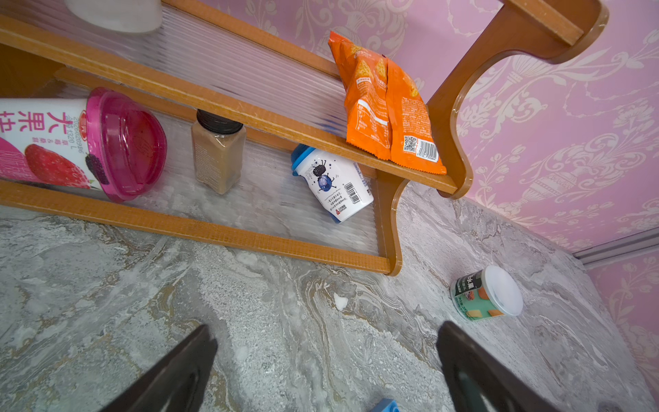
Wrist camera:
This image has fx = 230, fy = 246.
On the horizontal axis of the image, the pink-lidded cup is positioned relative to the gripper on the left.
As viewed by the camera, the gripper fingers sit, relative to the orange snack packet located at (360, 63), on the left.
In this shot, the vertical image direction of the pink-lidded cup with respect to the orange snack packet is down.
